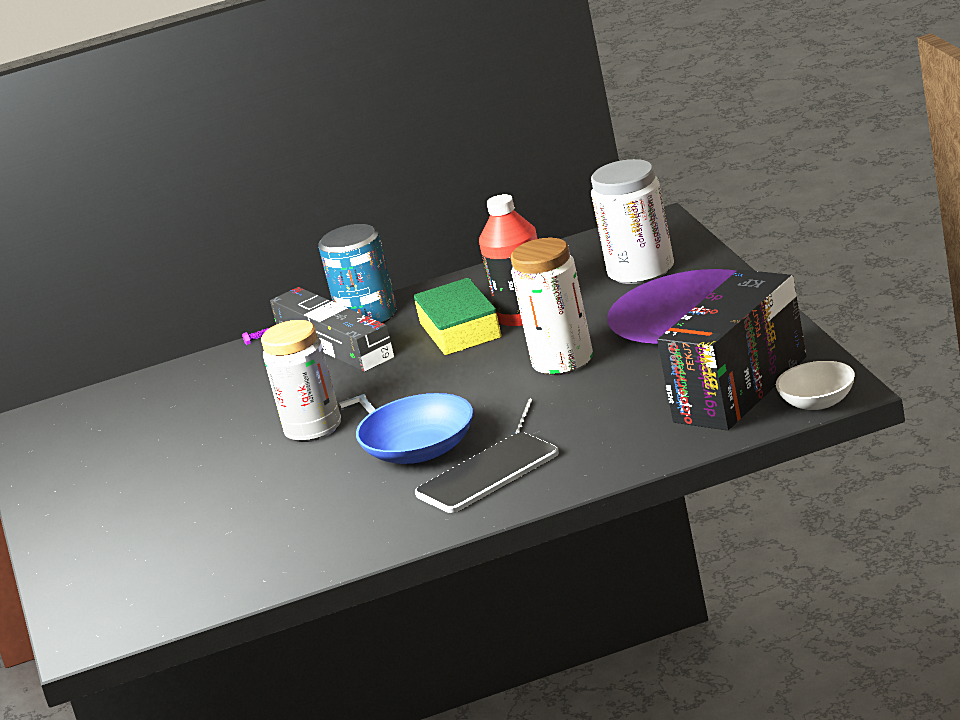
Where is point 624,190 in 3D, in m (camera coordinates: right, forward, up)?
(0.168, 2.810, 0.197)

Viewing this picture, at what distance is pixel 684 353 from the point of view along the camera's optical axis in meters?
2.478

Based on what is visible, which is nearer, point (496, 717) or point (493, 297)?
point (493, 297)

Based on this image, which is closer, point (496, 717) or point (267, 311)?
point (267, 311)

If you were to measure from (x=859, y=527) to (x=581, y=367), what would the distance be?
1.227 meters

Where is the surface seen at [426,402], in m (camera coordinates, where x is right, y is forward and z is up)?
(-0.058, 2.640, -0.046)

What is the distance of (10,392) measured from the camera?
319.4 centimetres

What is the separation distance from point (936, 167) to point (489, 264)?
2.280 ft

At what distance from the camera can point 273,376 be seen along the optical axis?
8.661 feet

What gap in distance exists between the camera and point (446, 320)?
2.789 metres

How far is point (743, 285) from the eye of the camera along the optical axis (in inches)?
100.94

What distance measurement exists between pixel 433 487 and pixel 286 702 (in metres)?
1.078

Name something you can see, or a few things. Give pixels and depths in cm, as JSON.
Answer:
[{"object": "phone", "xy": [486, 472], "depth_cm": 250.4}, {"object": "box", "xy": [337, 328], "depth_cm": 282.1}]

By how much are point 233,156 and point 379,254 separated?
368mm

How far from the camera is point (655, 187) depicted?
111.29 inches

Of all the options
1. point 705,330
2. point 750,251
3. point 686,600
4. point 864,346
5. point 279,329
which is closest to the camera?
point 705,330

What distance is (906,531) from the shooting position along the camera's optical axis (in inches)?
147.70

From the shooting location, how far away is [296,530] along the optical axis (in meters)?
2.494
